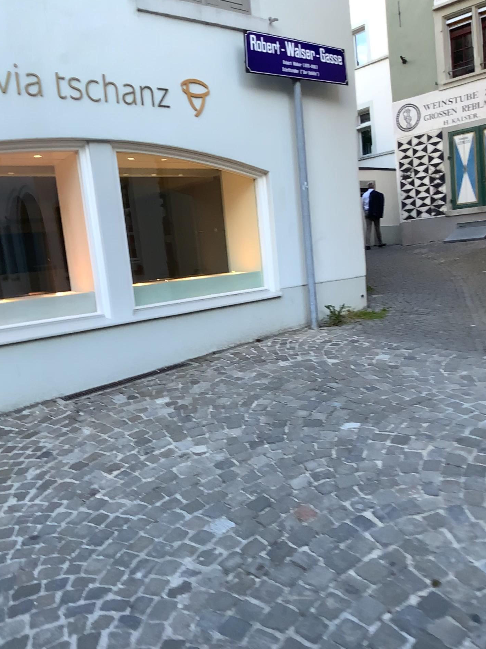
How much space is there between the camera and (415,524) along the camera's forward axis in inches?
83.1

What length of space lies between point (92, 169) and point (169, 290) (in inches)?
47.4

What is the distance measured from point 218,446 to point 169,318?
180 cm

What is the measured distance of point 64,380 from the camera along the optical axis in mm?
4035

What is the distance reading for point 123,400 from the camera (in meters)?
3.86

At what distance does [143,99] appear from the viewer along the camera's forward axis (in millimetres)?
4301

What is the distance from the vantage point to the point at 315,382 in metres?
3.80

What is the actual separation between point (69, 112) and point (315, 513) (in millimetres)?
3252

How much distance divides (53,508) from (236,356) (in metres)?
2.33

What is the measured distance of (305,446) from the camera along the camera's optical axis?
2851mm

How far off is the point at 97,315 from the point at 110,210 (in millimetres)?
819

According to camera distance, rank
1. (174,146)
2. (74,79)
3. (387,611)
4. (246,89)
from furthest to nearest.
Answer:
(246,89) > (174,146) > (74,79) > (387,611)

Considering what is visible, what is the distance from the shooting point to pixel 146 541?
7.27ft

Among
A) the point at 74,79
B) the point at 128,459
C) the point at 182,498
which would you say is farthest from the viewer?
the point at 74,79

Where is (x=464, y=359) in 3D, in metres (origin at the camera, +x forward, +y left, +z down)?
(4.02, -1.63, 0.26)

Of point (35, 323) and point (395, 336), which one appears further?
point (395, 336)

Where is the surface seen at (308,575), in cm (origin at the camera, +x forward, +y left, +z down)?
(192, -23, 88)

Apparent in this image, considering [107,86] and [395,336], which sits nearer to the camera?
[107,86]

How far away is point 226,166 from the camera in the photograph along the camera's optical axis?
16.0 ft

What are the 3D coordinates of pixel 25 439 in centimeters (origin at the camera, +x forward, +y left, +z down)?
(335, 133, 70)

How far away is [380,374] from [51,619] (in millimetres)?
2617

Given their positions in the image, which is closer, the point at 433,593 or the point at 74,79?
the point at 433,593

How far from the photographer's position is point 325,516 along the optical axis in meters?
2.24
